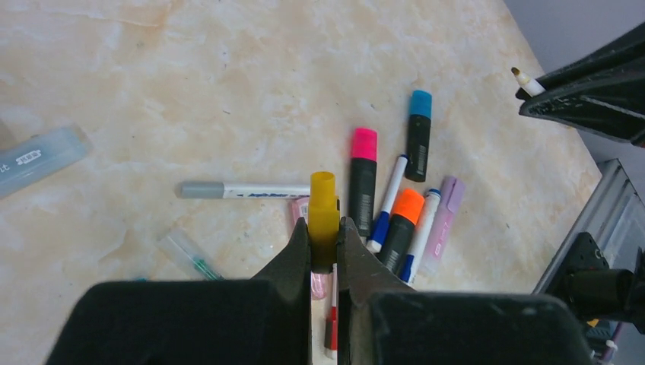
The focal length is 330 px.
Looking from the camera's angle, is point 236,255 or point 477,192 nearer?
point 236,255

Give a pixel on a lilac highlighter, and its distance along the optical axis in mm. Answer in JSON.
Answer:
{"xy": [445, 220], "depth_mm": 349}

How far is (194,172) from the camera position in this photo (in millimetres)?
257

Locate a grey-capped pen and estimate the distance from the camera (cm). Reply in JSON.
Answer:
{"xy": [201, 189], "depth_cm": 24.8}

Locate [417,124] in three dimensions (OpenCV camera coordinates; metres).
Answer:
(0.099, -0.064, 0.362)

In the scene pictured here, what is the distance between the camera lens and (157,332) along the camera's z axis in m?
0.031

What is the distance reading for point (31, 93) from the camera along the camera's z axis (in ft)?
0.722

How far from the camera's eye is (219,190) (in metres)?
0.254

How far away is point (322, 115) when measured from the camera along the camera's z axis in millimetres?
325

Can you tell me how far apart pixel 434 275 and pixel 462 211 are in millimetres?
89

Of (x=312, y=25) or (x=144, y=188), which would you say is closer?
(x=144, y=188)

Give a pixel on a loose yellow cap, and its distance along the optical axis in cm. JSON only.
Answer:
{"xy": [322, 199], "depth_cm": 11.9}

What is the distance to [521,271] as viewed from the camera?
1.352ft

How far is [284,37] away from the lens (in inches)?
12.76

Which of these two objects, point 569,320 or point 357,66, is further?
point 357,66

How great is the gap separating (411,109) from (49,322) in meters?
0.359

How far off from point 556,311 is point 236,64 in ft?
1.005

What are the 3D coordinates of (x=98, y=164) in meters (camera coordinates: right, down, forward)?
(-0.161, -0.013, 0.229)

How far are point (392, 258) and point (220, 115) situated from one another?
0.657 feet

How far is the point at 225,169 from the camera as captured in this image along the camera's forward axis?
26.9 cm
